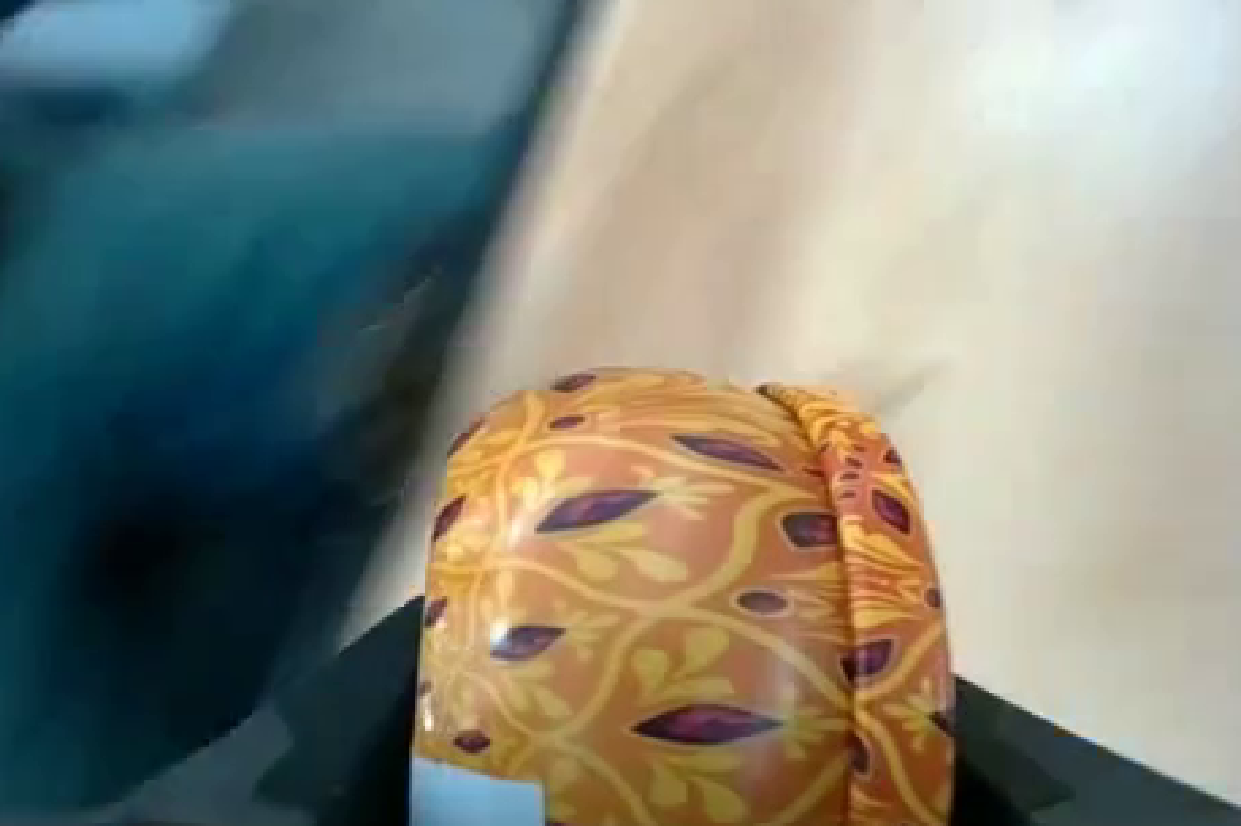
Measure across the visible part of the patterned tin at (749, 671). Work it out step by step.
Physical span ≈ 4.0 cm
Endpoints: (418, 671), (949, 671)
Span in the image = 949 − 418 = 531 px
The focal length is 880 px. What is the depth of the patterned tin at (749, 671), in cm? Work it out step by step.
Depth = focal length × physical span ÷ span in the image = 880 × 4.0 ÷ 531 = 6.6 cm
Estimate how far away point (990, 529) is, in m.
0.229
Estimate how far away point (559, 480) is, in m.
0.073
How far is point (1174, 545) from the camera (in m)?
0.216
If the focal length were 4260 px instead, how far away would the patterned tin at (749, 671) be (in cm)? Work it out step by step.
Depth = focal length × physical span ÷ span in the image = 4260 × 4.0 ÷ 531 = 32.1 cm
